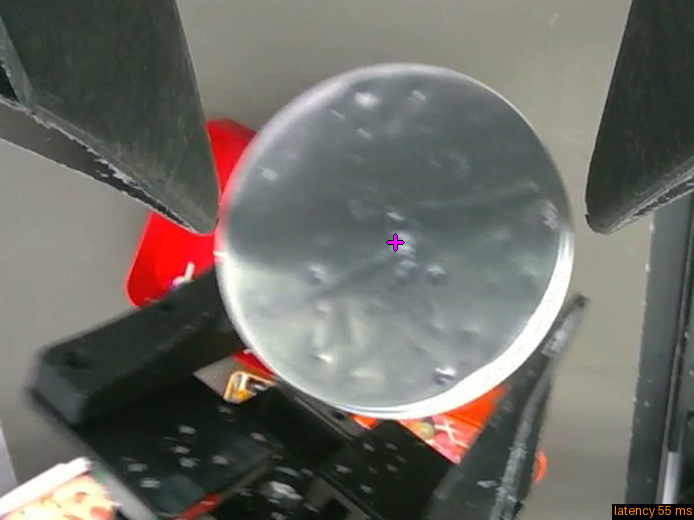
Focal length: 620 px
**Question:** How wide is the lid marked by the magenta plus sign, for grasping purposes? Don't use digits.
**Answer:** eight centimetres

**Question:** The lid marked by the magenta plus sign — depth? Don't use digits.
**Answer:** fourteen centimetres

